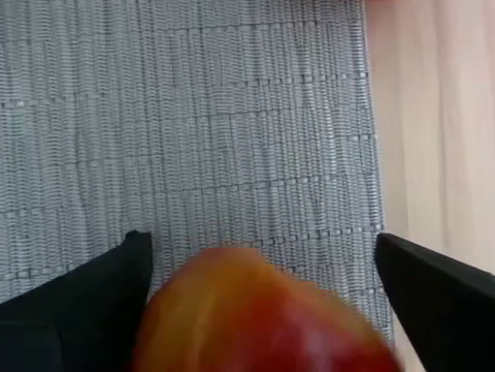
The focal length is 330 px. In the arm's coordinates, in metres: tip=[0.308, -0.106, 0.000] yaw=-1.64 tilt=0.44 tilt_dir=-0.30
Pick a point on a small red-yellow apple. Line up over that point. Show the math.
Small red-yellow apple: at (251, 311)
Going straight down, the gripper lands at: (266, 243)
Offset right in the picture ~ -0.011 m
Offset up in the picture ~ -0.011 m
Picture right, in the arm's axes = (cos(yaw), sin(yaw)) = (cos(-1.64), sin(-1.64)) = (-0.069, -0.998)
Picture up, in the arm's axes = (-sin(yaw), cos(yaw)) = (0.998, -0.069)
Move = offset right * picture right + offset up * picture up = -0.011 * (-0.069, -0.998) + (-0.011) * (0.998, -0.069) = (-0.010, 0.012) m
Target = tip + move = (0.308, -0.106) + (-0.010, 0.012) = (0.298, -0.094) m
Length of the move = sqrt((-0.010)**2 + 0.012**2) = 0.016 m
Lined up before the move (within 0.02 m)? 0.016 < 0.02, so yes
